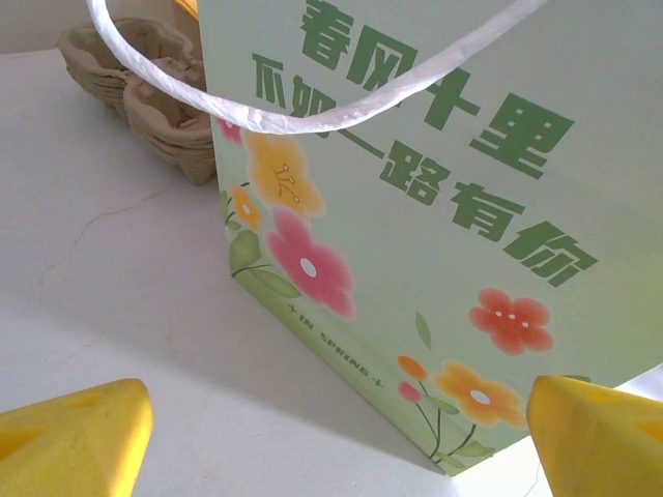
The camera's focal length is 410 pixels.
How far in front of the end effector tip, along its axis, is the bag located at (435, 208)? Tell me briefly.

Around 0.062 m forward.

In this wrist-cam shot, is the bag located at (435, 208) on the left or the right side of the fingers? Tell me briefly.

I'd say right.

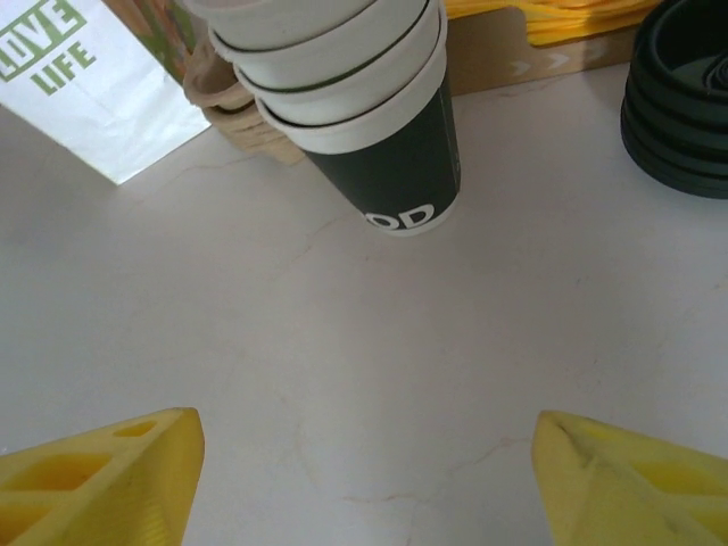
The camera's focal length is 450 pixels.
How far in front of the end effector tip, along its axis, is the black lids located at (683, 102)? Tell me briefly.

Around 0.118 m forward.

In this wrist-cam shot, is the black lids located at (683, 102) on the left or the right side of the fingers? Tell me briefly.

I'd say right.

